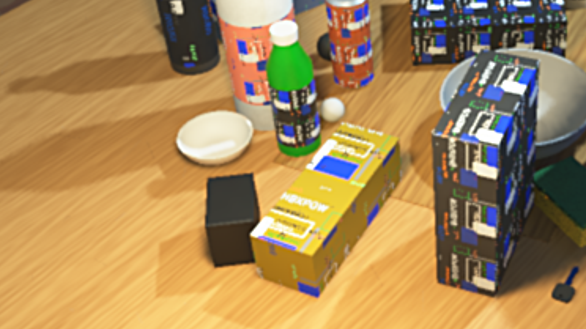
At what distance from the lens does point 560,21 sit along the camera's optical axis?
4.278 ft

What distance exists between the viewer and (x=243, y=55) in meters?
1.23

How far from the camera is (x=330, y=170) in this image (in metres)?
1.13

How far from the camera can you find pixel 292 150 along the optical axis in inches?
49.23

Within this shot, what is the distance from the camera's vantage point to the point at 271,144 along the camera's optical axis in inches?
50.49

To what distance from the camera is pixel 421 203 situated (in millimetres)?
1171

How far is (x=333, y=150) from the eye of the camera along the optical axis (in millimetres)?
1158

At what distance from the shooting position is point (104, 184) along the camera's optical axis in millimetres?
1261

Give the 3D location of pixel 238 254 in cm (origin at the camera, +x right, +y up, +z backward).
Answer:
(-5.6, -9.5, -112.3)

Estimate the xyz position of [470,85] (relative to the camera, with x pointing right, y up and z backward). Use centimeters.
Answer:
(17.1, 7.6, -99.0)

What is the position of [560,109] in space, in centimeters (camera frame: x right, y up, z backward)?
(32.8, 6.7, -124.5)

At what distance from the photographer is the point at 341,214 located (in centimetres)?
108.0

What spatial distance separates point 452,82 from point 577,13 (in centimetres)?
29.3
